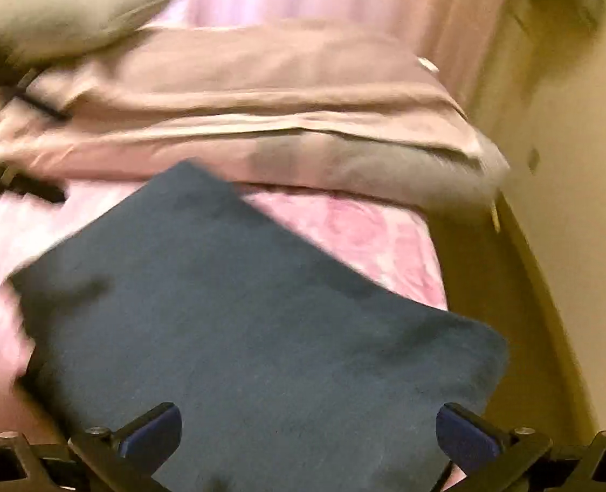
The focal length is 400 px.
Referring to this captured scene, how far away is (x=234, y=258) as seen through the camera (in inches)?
12.25

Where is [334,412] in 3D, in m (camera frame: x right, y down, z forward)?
(0.020, 0.103, 0.239)

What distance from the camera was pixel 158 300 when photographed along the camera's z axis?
26.9cm

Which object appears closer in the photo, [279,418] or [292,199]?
[279,418]

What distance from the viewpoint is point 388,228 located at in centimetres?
54.8

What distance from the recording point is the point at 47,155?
52.1 centimetres

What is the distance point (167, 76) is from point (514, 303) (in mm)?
1295

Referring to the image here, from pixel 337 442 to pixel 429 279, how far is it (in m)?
0.313

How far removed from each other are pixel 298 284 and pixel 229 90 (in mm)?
341

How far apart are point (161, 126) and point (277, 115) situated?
160 mm

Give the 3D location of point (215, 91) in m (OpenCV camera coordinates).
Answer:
(-0.116, -0.214, 0.522)

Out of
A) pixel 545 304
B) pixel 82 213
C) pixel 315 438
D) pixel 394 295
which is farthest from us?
pixel 545 304

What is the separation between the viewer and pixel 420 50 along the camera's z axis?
4.577ft

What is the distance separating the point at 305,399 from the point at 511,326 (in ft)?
3.926

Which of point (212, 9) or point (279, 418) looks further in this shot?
point (212, 9)

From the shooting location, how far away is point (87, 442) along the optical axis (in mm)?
73

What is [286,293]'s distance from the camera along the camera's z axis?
0.299m

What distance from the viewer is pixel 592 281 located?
1.102 m

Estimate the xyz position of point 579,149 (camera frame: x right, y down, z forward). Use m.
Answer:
(1.016, -0.399, 1.230)

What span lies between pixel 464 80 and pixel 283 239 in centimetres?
142.5

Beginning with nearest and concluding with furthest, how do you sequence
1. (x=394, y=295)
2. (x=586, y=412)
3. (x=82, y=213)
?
(x=394, y=295) → (x=82, y=213) → (x=586, y=412)

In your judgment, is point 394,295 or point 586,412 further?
point 586,412

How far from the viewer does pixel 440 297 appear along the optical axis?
47.8cm
